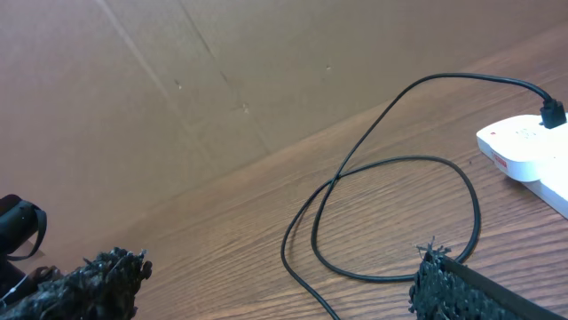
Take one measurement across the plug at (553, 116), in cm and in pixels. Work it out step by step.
Actual size: about 2.3 cm
Endpoints: (550, 99), (556, 126)
Apparent size = sqrt((556 - 550)^2 + (126 - 99)^2) = 28 px
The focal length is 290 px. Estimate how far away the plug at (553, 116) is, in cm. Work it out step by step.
Distance from the camera = focal length * actual size / apparent size = 290 * 2.3 / 28 = 23.8 cm
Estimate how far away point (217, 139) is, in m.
0.667
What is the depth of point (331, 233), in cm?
36.1
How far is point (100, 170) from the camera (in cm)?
73.7
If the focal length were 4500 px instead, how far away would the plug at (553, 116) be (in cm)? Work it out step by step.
Distance from the camera = focal length * actual size / apparent size = 4500 * 2.3 / 28 = 369.6 cm
